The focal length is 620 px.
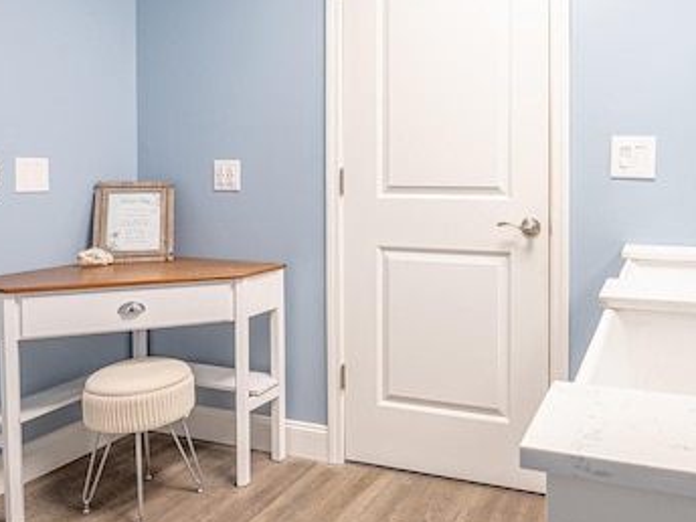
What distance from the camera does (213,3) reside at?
2510mm

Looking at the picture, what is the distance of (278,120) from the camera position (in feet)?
7.95

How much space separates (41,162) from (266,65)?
88 cm

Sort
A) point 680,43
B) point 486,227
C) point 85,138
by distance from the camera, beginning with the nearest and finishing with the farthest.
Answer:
point 680,43
point 486,227
point 85,138

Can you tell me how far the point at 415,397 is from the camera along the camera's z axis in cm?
228

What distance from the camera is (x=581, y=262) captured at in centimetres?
196

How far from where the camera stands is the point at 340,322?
7.81 ft

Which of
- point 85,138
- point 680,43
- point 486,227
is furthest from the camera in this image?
point 85,138

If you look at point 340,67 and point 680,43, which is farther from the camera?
point 340,67

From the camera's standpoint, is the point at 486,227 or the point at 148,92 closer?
the point at 486,227

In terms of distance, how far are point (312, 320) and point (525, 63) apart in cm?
123

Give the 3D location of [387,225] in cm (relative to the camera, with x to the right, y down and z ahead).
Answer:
(15, -14, 226)

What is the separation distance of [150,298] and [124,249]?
1.61ft

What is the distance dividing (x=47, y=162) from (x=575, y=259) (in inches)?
76.0

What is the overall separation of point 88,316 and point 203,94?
100cm

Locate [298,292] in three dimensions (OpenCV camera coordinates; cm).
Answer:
(-18, 11, 246)

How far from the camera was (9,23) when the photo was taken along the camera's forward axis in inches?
88.1

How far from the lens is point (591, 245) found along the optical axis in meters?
1.94

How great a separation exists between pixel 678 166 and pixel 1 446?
2252 millimetres

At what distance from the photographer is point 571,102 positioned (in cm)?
191

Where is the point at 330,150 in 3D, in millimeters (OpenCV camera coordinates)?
(-56, -419, 2314)

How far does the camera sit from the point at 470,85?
2.05 m

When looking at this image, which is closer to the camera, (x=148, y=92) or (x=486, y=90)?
(x=486, y=90)
